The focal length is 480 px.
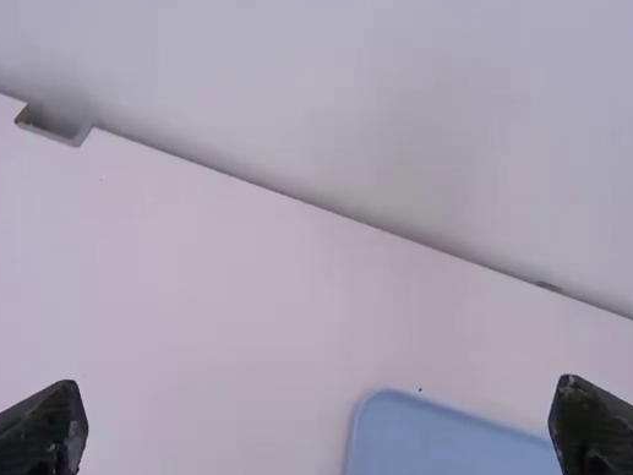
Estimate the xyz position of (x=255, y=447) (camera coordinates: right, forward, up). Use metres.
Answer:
(-0.047, 0.373, -0.163)

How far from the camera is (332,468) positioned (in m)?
0.383

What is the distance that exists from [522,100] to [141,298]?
357 mm

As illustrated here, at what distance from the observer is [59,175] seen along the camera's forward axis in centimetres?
44.0

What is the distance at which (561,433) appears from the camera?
0.092 meters

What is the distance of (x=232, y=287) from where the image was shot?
17.19 inches

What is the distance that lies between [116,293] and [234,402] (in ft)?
0.437

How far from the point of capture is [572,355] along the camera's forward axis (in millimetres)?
521

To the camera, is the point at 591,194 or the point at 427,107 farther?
the point at 591,194

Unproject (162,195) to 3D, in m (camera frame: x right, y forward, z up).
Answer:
(-0.149, 0.464, 0.041)

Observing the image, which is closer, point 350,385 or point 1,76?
point 350,385

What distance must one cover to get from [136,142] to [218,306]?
0.641ft

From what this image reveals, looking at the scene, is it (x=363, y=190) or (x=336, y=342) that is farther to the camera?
(x=363, y=190)

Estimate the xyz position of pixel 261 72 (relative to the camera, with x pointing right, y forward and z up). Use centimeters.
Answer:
(-4.8, 41.6, 14.4)

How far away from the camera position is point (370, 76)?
39.9 centimetres

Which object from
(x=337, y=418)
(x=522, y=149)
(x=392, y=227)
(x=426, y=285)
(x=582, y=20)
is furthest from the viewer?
(x=392, y=227)

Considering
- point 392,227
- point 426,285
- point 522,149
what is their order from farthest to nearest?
point 392,227 → point 426,285 → point 522,149

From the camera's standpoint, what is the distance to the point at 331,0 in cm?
35.3

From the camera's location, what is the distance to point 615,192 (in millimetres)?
452

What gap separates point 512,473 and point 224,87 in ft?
1.415

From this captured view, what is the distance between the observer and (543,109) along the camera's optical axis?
395 millimetres

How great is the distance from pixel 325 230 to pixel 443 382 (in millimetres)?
188

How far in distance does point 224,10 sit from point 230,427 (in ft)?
1.076
